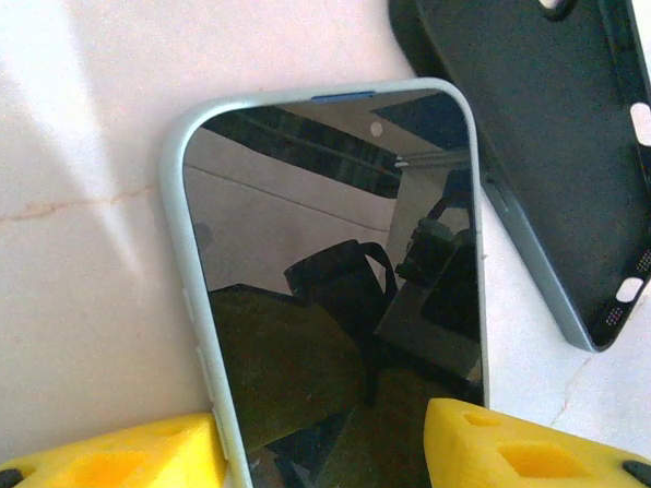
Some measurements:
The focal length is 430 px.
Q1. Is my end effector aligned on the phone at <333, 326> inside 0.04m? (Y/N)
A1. Y.

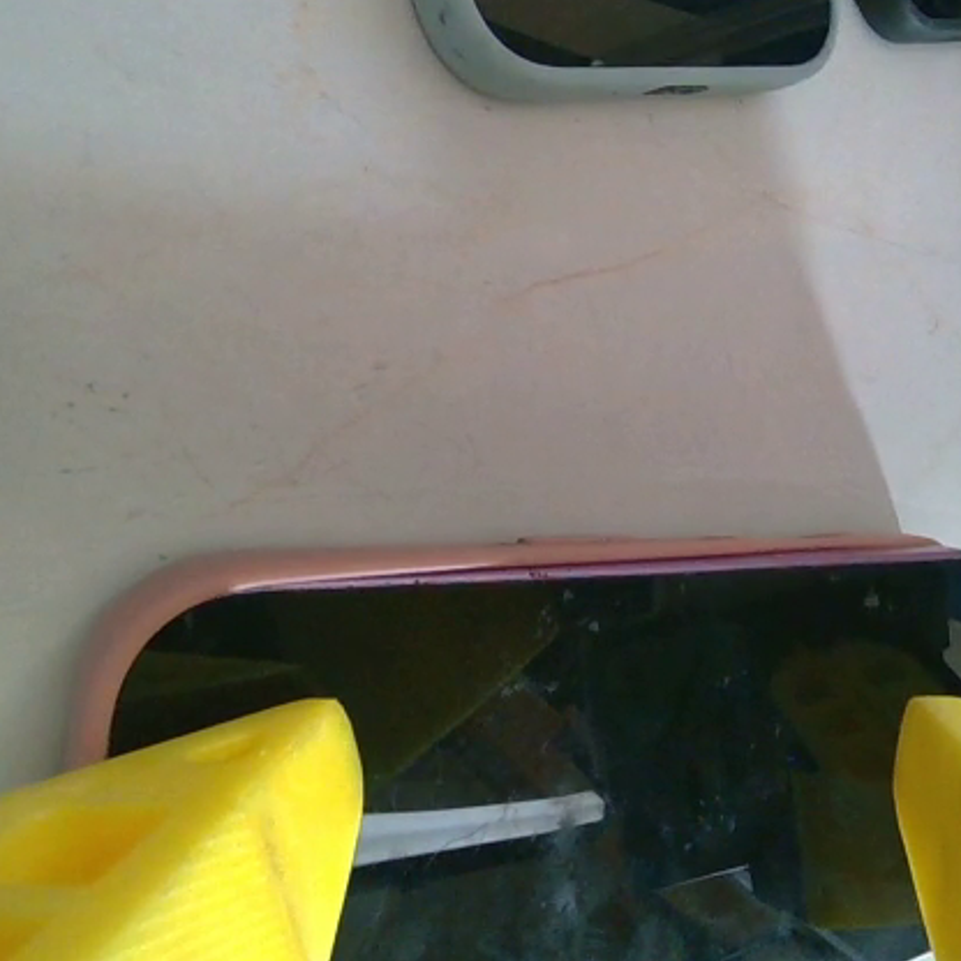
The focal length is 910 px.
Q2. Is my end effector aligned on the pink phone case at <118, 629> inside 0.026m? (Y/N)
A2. N.

